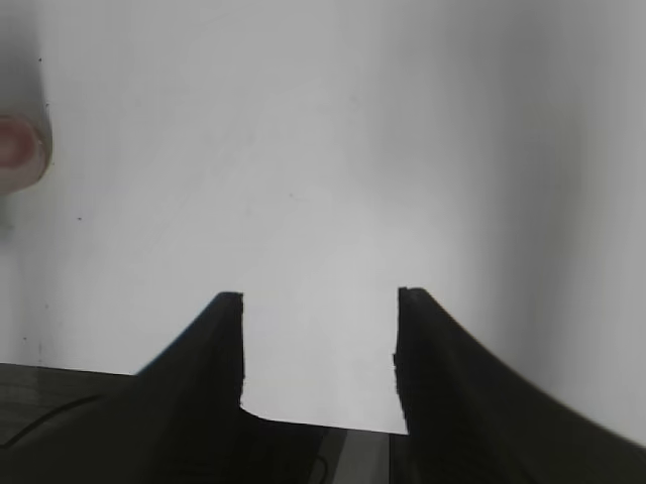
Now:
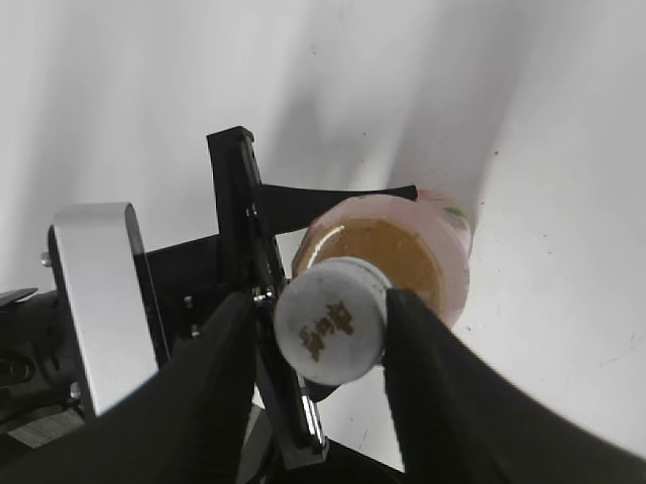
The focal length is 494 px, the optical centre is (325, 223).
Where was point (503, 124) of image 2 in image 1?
[54, 31]
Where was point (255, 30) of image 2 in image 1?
out of view
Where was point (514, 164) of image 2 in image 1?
[72, 61]
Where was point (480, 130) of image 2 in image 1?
[41, 41]
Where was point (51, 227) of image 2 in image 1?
out of view
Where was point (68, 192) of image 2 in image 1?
out of view
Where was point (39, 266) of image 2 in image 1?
out of view
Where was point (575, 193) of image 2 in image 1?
[121, 68]
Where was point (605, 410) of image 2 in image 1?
[207, 244]
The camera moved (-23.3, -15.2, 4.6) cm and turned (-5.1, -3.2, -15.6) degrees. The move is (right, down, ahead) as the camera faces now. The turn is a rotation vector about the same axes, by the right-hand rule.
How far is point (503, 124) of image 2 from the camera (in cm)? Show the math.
Match in image 1: (54, 31)
Lens distortion: small
Without the rotation = (54, 31) rotated by (5.1, 3.2, 15.6) degrees = (145, -80)
Shift in x = 145 - 503 = -358 px
Pixels from centre = 145 - 325 = -180 px
Depth = (focal length * move right - pixels from centre * move ahead) / shift = (494 * (-23.3) - (-180) * 4.6) / (-358) = (-11510.2 - (-828)) / (-358) = -10682.2 / (-358) = 29.8 cm
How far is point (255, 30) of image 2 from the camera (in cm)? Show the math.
Match in image 1: out of view, so can't triangulate
Estimated depth ~ 33.9 cm
